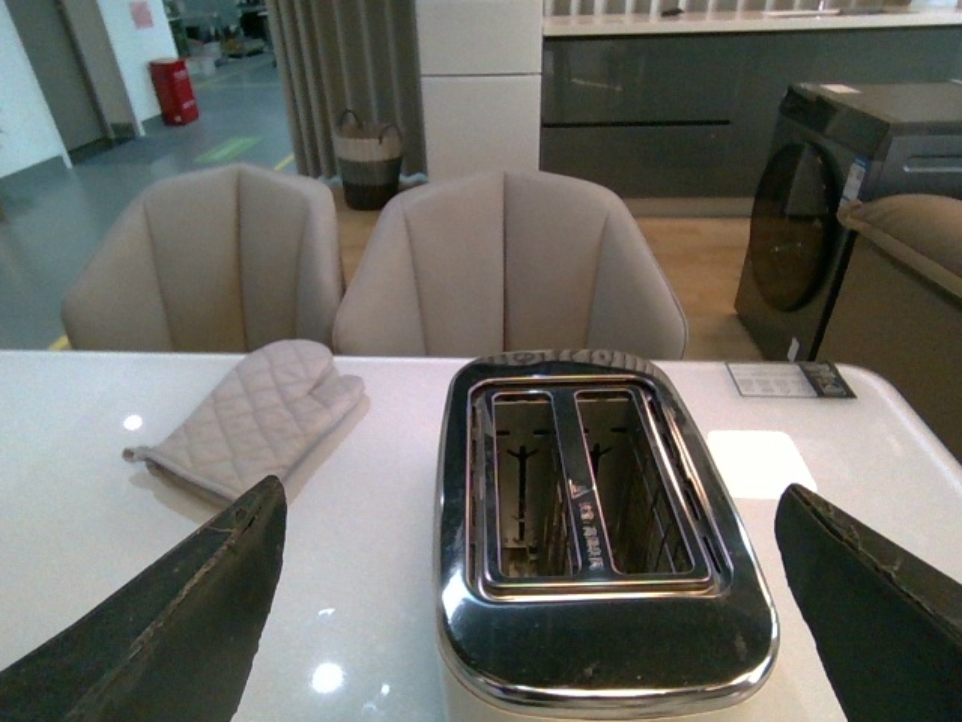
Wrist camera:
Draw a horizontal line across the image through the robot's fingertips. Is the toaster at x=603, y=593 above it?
no
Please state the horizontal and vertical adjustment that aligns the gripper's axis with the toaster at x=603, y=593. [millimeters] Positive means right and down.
[45, 144]
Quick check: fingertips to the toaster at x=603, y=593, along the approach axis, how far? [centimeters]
9.9
